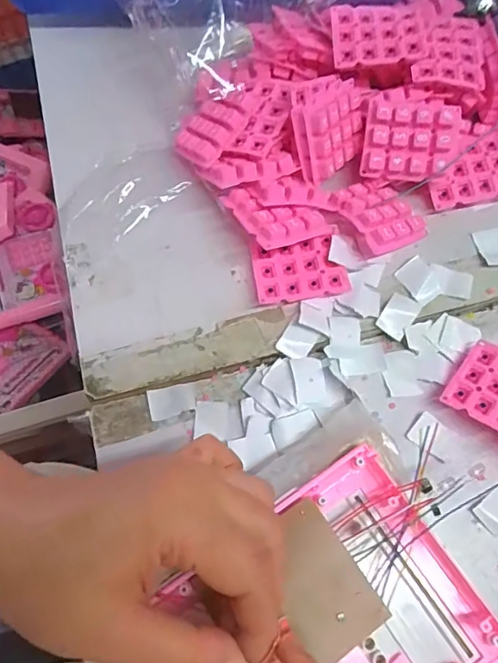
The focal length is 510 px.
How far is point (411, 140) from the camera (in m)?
0.332
